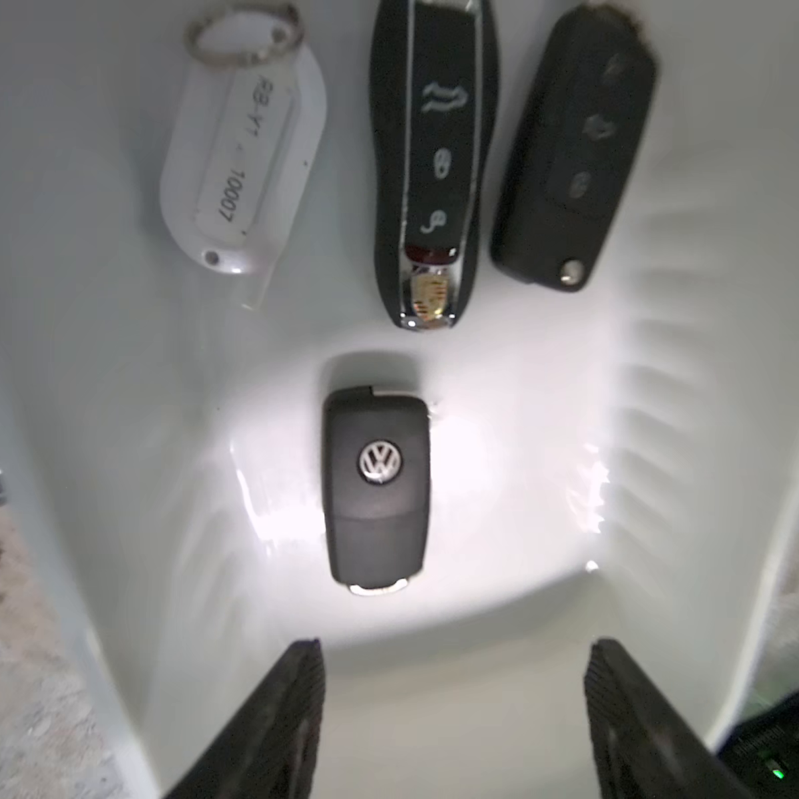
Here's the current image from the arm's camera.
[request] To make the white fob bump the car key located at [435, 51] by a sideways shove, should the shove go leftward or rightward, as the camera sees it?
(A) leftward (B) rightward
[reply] B
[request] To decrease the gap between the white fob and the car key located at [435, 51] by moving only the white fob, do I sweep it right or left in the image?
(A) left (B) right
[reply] B
